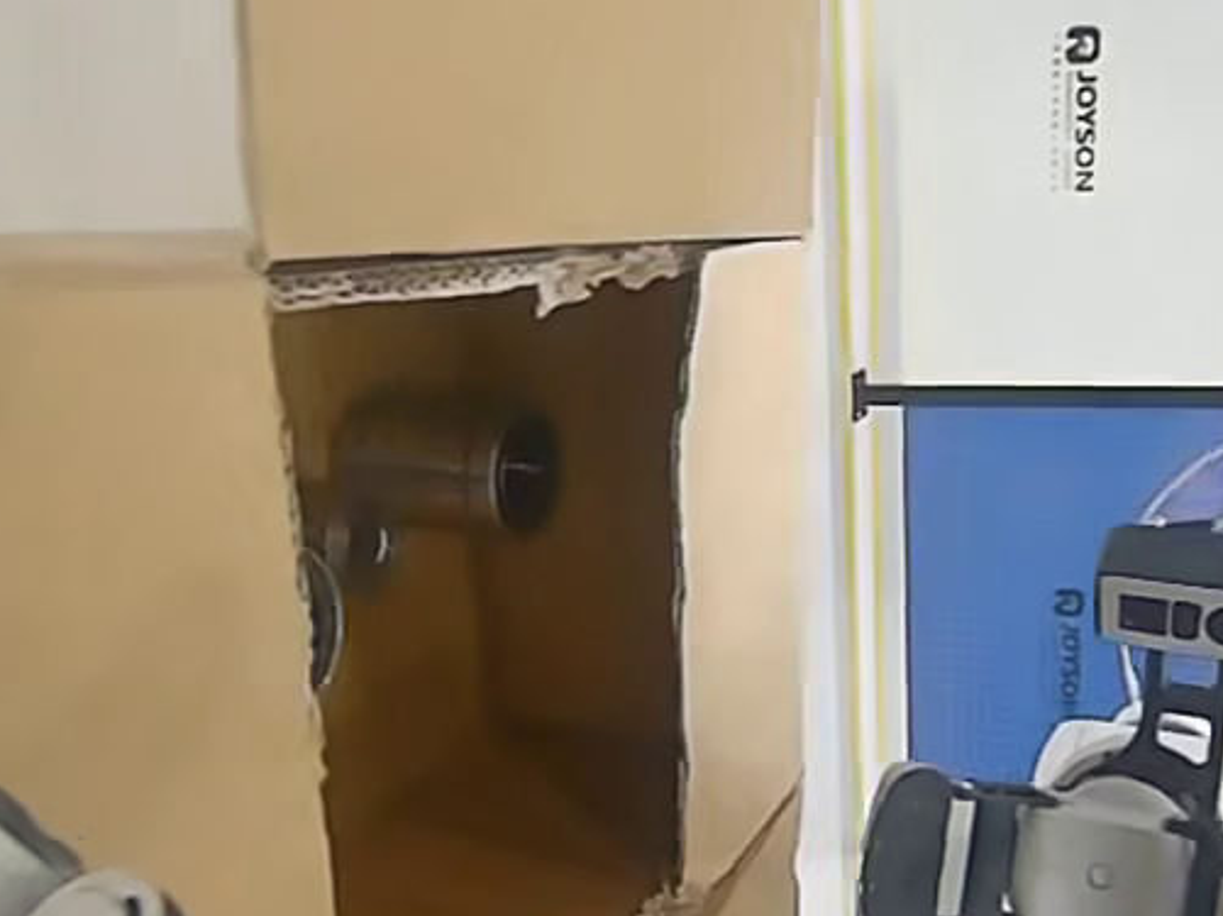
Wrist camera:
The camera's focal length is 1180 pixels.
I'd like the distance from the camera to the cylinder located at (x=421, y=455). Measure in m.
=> 0.416 metres
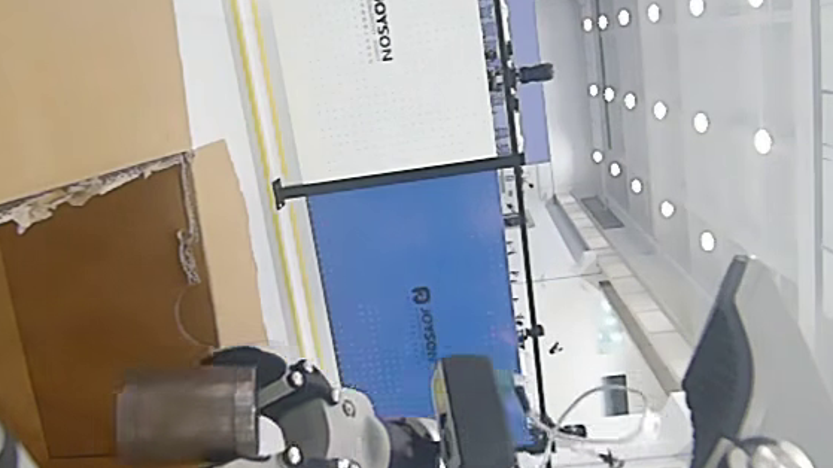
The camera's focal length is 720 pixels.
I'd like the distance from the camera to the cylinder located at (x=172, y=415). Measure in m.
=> 0.350 metres
